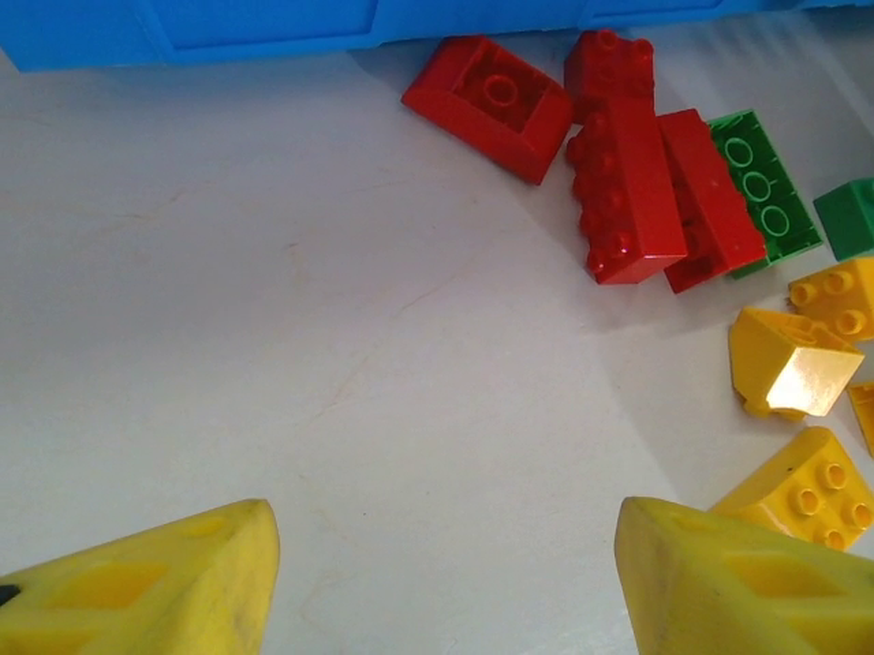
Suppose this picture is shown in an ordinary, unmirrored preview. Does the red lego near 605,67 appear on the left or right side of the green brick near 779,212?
left
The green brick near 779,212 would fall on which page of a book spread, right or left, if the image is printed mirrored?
left
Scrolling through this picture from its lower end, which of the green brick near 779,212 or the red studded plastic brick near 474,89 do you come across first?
the green brick
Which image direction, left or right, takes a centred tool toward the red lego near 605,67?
right
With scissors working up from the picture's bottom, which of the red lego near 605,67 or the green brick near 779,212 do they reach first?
the green brick
